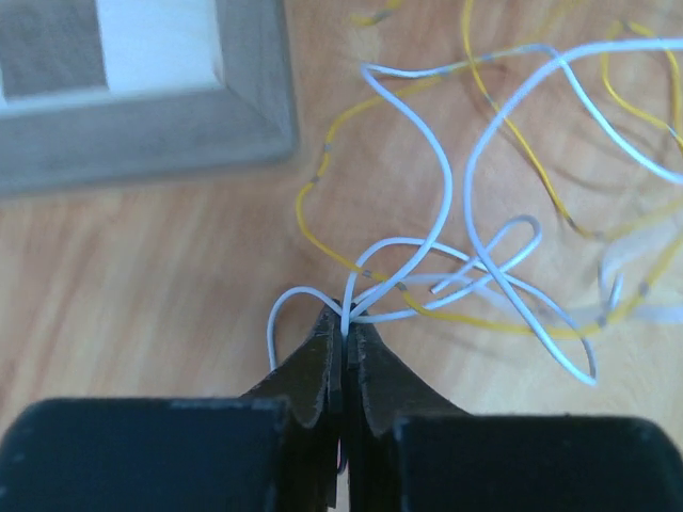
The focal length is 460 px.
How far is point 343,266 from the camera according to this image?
0.154m

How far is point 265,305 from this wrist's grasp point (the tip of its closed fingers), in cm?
2.8

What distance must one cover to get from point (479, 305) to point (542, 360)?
28mm

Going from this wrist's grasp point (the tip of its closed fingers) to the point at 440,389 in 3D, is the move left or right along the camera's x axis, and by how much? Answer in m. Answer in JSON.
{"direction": "right", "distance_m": 0.032}

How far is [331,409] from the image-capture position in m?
0.071

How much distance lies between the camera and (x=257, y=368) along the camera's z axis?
158mm

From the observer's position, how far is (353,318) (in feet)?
0.419

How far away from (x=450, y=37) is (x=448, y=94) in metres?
0.018

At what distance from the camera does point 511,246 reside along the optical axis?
5.94 inches

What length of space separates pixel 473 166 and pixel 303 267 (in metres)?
0.065

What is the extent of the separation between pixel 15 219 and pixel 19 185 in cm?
3.2

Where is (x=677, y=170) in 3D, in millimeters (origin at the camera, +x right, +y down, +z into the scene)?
(109, -28, 147)

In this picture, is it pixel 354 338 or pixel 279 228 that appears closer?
pixel 354 338

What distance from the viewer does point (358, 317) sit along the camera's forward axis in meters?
0.128

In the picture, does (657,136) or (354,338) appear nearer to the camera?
(354,338)

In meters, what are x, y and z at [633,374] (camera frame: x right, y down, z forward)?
(0.097, 0.040, 0.150)

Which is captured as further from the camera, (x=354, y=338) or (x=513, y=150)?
(x=513, y=150)

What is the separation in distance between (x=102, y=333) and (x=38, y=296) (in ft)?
0.085

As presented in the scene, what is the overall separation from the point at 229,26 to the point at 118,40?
32 millimetres

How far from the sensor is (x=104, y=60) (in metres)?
0.131

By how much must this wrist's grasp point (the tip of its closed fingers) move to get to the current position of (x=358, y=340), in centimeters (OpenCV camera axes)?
(0.3, 0.1, -4.1)

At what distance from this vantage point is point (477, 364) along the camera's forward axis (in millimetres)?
153

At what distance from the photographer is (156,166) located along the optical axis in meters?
0.132

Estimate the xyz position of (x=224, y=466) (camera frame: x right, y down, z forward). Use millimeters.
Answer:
(-8, 14, 31)

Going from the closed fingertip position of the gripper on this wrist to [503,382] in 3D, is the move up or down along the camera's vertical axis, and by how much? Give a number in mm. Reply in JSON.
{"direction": "down", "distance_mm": 24}
